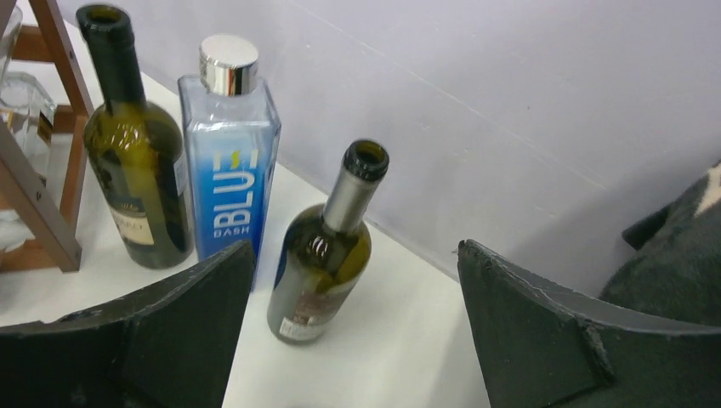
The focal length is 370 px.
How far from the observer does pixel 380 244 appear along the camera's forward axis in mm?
551

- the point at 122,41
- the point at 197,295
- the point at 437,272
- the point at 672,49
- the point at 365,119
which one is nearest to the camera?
the point at 197,295

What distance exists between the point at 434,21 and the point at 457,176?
7.17 inches

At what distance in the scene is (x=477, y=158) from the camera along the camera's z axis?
43.5 centimetres

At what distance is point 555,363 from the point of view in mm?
76

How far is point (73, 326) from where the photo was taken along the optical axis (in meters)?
0.062

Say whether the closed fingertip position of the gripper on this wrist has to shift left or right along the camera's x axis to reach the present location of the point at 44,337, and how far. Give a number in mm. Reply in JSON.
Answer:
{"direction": "left", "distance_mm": 42}

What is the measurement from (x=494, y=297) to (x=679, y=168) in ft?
1.157

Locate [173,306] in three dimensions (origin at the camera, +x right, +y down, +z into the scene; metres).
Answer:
(-0.043, 0.023, 0.084)

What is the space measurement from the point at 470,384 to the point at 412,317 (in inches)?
4.22

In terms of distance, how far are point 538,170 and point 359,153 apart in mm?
271

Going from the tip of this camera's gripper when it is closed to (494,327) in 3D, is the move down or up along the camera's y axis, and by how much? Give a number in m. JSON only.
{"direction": "down", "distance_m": 0.020}

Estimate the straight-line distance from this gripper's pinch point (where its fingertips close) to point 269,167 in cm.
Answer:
14.7

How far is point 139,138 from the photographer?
0.290m

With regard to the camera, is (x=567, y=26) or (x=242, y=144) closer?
(x=242, y=144)

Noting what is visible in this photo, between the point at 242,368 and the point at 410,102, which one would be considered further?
the point at 410,102

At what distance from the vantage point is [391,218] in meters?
0.563

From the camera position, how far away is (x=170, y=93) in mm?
605

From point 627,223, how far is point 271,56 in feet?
1.552

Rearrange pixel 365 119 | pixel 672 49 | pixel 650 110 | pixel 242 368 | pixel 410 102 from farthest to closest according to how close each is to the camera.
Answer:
pixel 365 119
pixel 410 102
pixel 242 368
pixel 650 110
pixel 672 49

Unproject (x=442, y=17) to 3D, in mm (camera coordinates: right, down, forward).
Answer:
(83, -186, 362)

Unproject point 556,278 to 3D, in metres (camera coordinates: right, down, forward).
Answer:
(0.261, 0.096, 0.482)

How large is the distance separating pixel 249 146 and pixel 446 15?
24.5cm

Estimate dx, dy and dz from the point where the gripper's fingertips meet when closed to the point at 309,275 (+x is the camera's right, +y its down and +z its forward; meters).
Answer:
(-0.038, 0.040, 0.145)

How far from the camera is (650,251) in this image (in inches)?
10.82

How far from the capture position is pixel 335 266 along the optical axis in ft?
0.936

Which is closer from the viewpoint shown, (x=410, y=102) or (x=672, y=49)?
(x=672, y=49)
